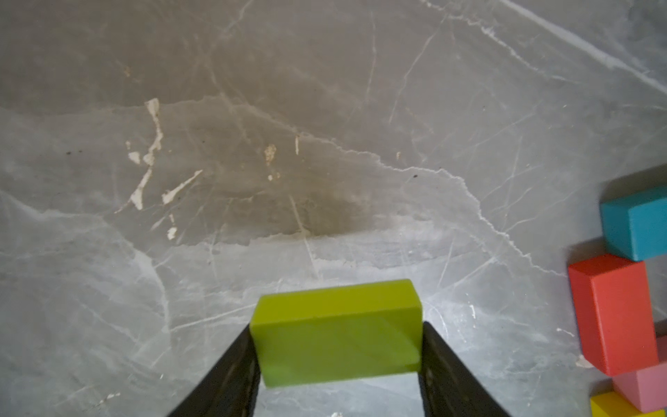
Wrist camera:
The true length of the lime green block, not its pixel size, is 2.3in.
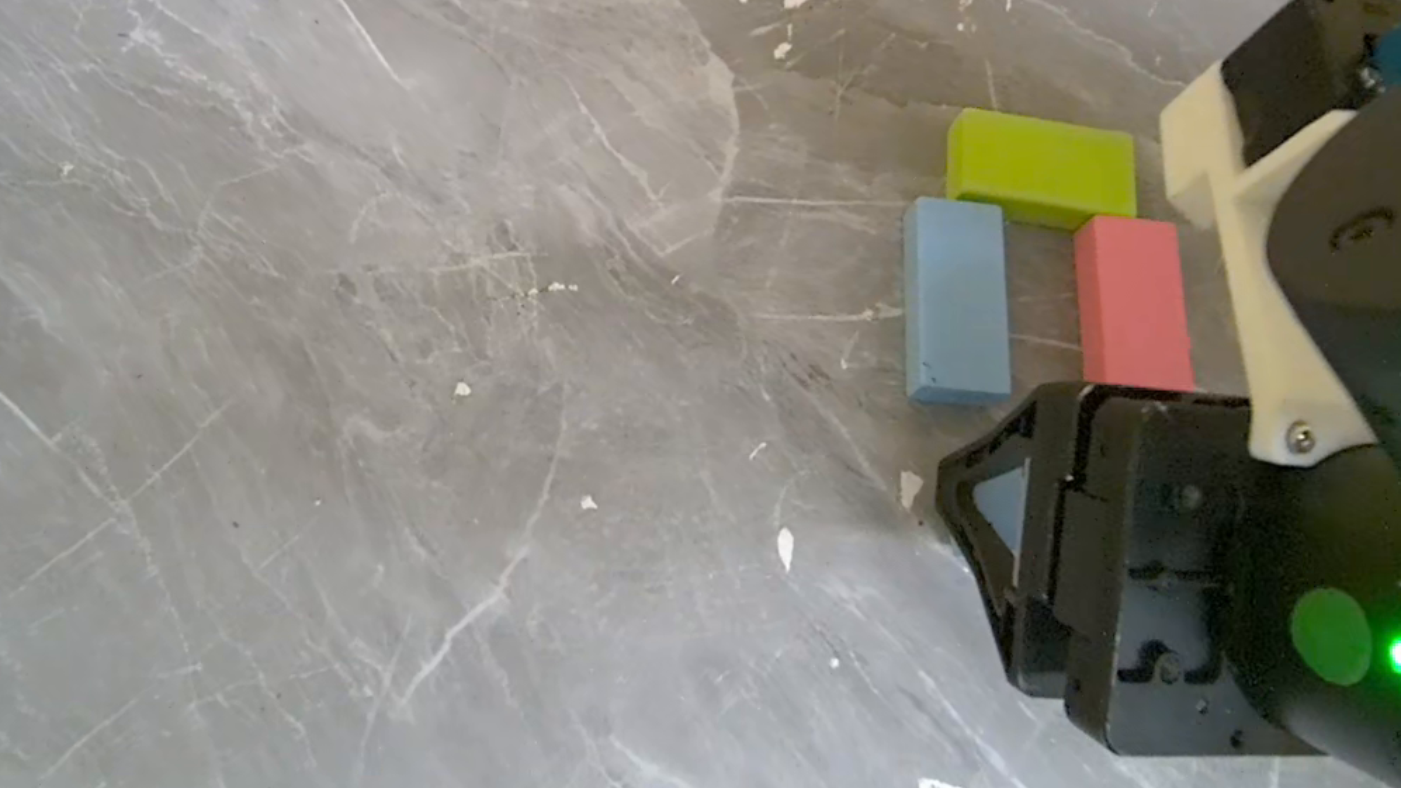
The true length of the green block at [1039, 167], not its pixel size, is 2.5in.
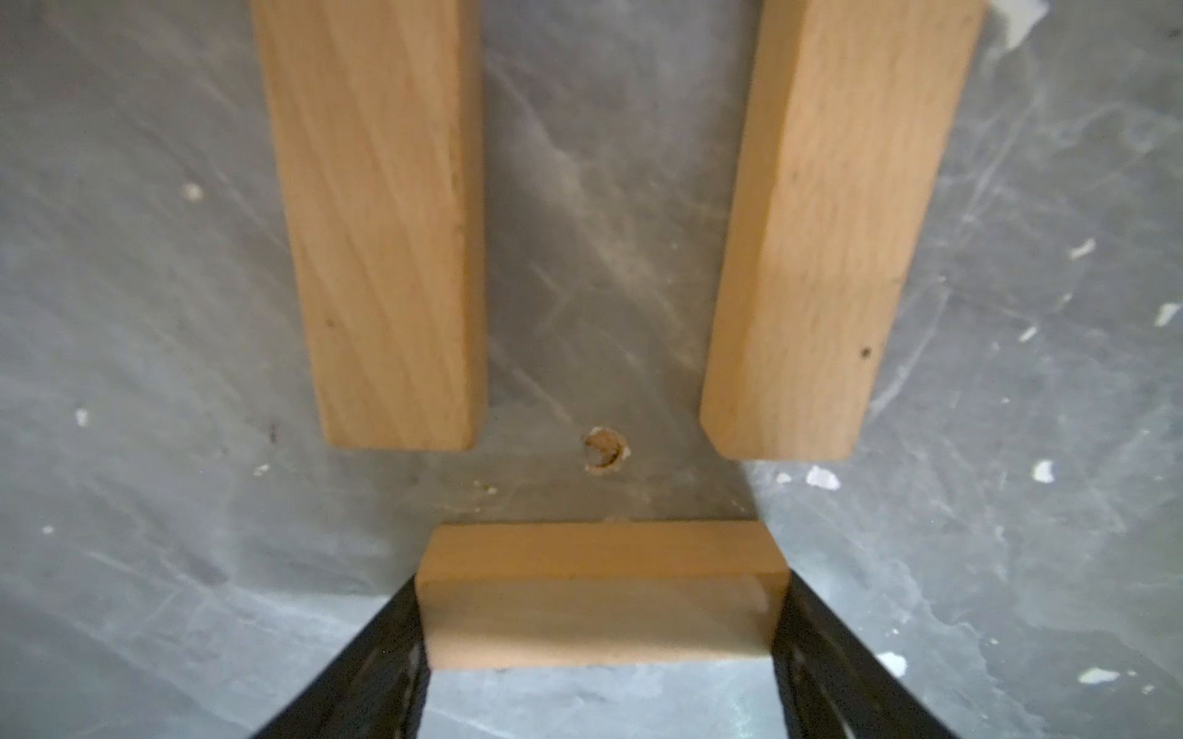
The true length of the wood block at [663, 591], not its pixel size, is 2.9in.
